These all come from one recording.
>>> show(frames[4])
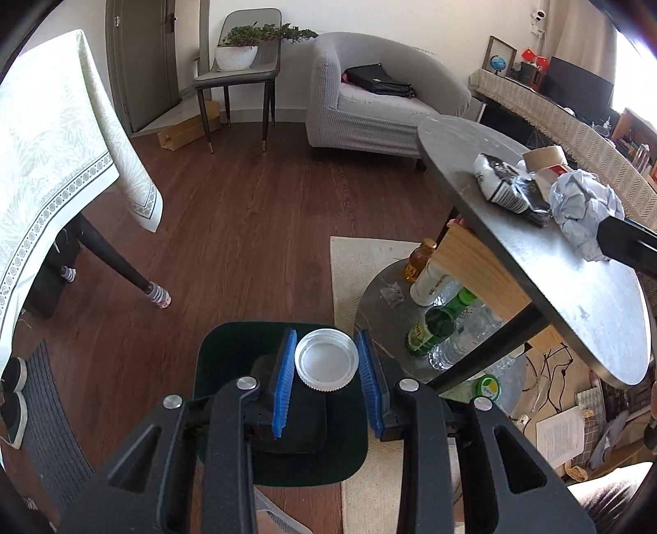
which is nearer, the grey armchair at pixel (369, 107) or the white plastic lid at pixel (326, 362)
The white plastic lid
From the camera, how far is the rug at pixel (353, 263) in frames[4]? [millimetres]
784 mm
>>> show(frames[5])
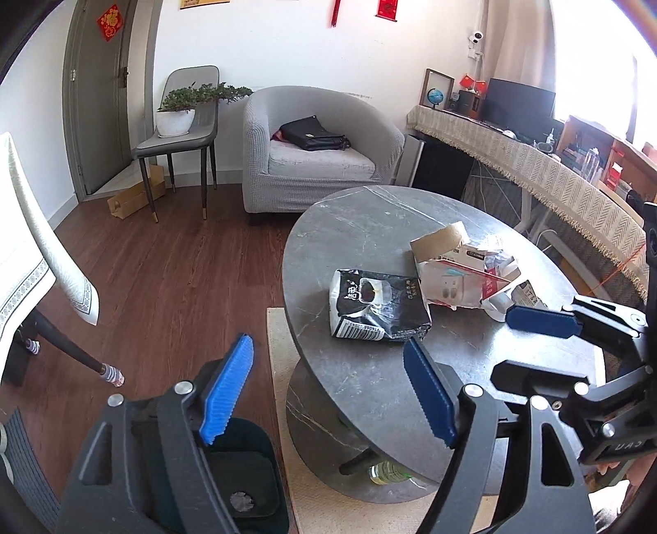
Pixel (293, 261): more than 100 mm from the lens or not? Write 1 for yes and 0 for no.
1
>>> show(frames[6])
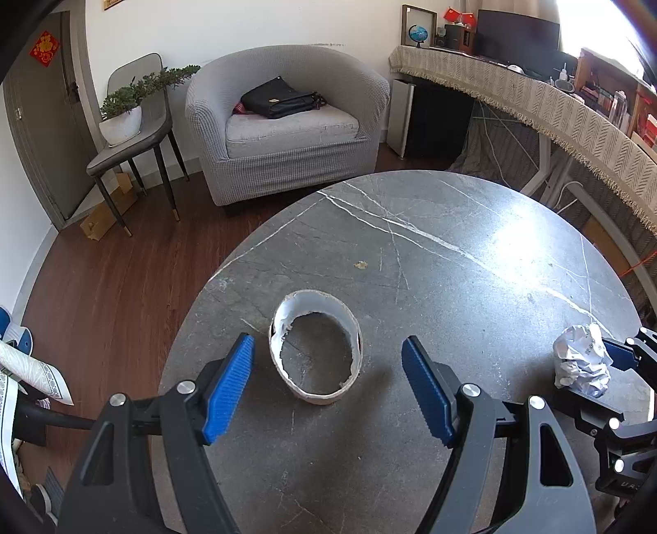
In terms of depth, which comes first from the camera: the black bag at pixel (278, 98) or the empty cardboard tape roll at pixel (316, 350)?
The empty cardboard tape roll
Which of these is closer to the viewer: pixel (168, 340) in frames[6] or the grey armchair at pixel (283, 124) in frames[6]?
Pixel (168, 340) in frames[6]
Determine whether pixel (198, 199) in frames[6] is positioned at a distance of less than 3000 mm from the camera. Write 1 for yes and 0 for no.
1
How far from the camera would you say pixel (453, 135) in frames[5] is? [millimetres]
1123 mm
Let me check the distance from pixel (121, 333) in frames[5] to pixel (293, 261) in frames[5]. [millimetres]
817 mm
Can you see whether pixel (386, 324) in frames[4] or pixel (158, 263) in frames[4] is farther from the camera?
Pixel (158, 263) in frames[4]
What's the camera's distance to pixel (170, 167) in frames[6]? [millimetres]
1213 mm
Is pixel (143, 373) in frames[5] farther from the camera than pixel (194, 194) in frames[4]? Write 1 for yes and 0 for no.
0
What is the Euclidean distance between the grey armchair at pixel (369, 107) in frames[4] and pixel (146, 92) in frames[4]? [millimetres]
1991 mm
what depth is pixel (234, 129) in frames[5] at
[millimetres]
1289 mm
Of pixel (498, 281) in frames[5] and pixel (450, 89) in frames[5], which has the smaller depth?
Pixel (498, 281) in frames[5]
